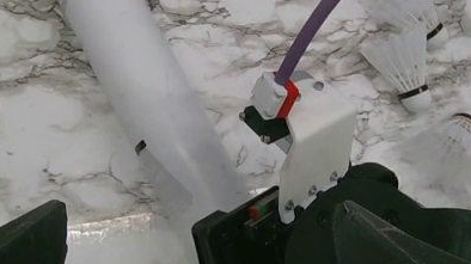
Sweeping your eyes across the image from right to left, which do you reach first, the white shuttlecock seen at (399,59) or the long white cylindrical tube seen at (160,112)?
a: the long white cylindrical tube
b: the white shuttlecock
b
Were the wrist camera rolled upside down about its lens axis, would the white shuttlecock show up to the left or right of the long white cylindrical tube?
a: left
b: right
a
